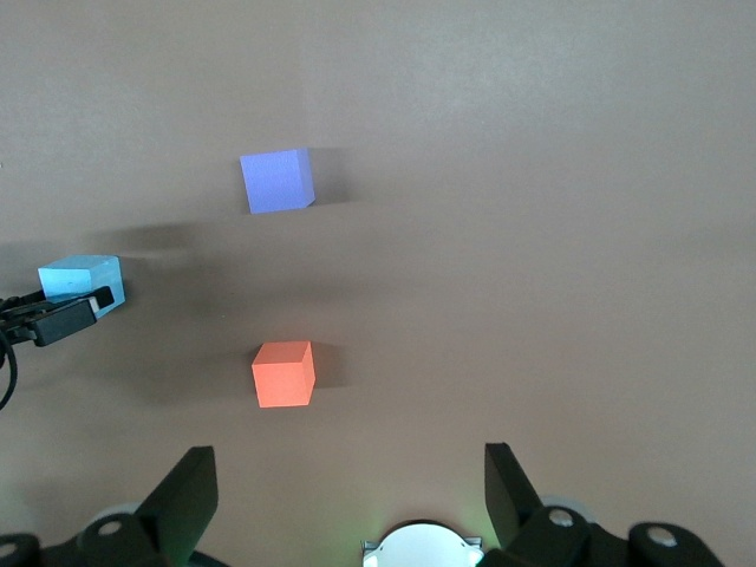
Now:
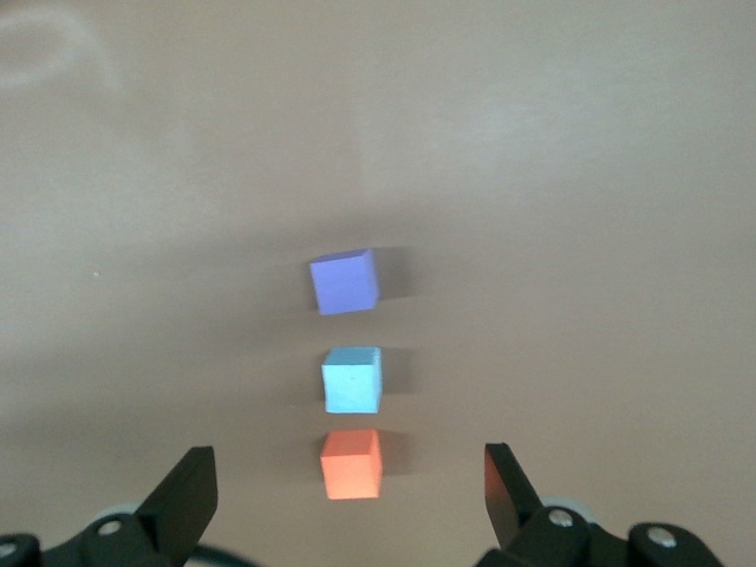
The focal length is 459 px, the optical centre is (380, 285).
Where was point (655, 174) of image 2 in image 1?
[597, 83]
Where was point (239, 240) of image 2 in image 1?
[164, 133]
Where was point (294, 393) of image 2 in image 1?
[225, 303]
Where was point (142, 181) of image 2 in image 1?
[49, 58]
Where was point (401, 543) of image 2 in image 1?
[332, 454]
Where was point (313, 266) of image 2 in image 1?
[244, 159]
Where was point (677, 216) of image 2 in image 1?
[615, 130]
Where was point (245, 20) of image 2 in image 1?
out of view
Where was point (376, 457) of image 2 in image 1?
[309, 367]
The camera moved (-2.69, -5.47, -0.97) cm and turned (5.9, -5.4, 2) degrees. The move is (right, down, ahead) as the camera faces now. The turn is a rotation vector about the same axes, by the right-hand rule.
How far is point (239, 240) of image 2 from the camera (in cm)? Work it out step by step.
Match in image 1: (164, 133)
Lens distortion: small
Corrected for the turn = (164, 133) rotated by (-5.9, 5.4, -2) degrees = (216, 195)
Shift in y = 195 - 240 = -45 px
Pixels from centre = 195 - 285 = -90 px
Depth = (focal length * move down - pixels from centre * move ahead) / shift = (459 * (-5.47) - (-90) * (-0.97)) / (-45) = (-2510.73 - 87.3) / (-45) = -2598.03 / (-45) = 57.7 cm
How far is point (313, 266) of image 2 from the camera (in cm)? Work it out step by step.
Match in image 1: (244, 159)
Lens distortion: small
Corrected for the turn = (244, 159) rotated by (-5.9, 5.4, -2) degrees = (289, 215)
Shift in y = 215 - 266 = -51 px
Pixels from centre = 215 - 285 = -70 px
Depth = (focal length * move down - pixels from centre * move ahead) / shift = (459 * (-5.47) - (-70) * (-0.97)) / (-51) = (-2510.73 - 67.9) / (-51) = -2578.63 / (-51) = 50.6 cm
